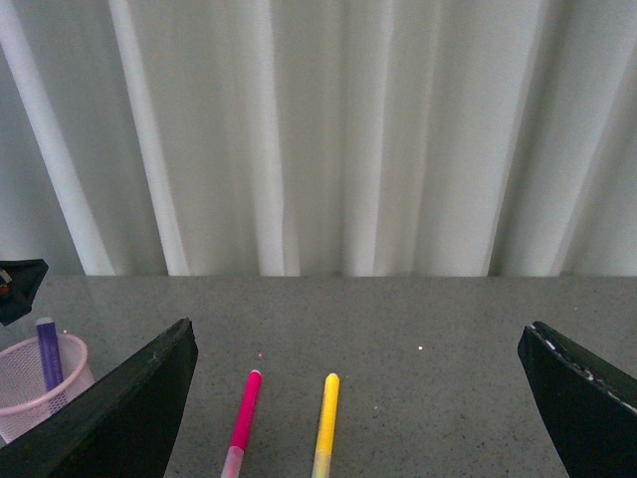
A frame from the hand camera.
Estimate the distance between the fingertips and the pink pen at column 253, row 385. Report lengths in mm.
I'd put it at 372 mm.
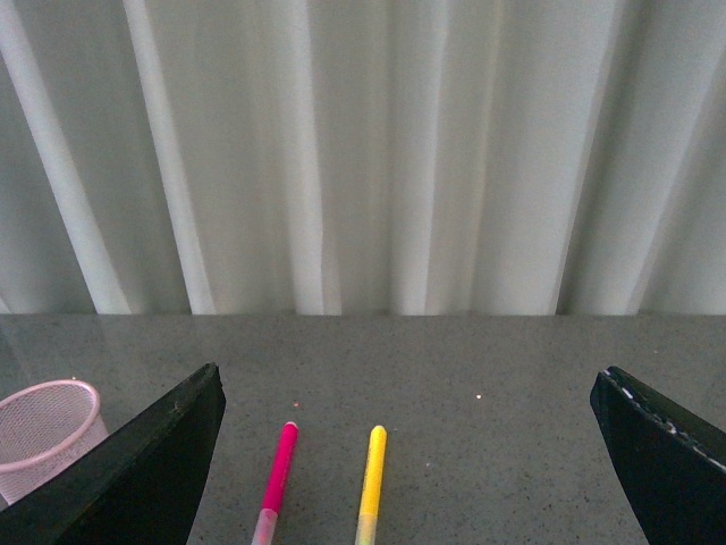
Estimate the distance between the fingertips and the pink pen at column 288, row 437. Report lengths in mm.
I'd put it at 374 mm.
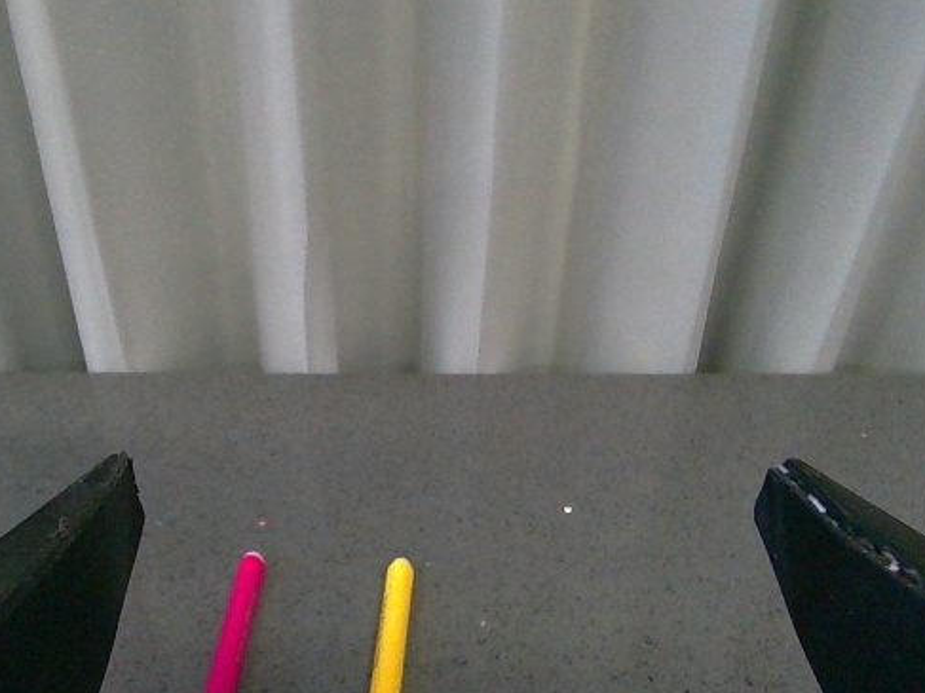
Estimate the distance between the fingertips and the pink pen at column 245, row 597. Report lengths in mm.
I'd put it at 367 mm.
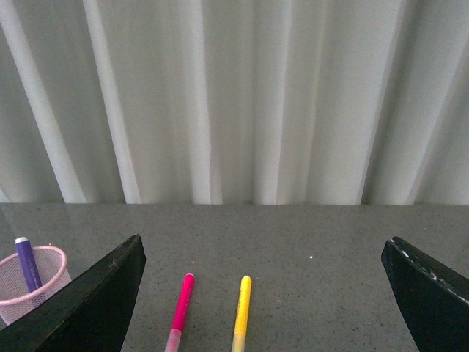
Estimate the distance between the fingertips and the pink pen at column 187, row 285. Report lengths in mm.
I'd put it at 371 mm.
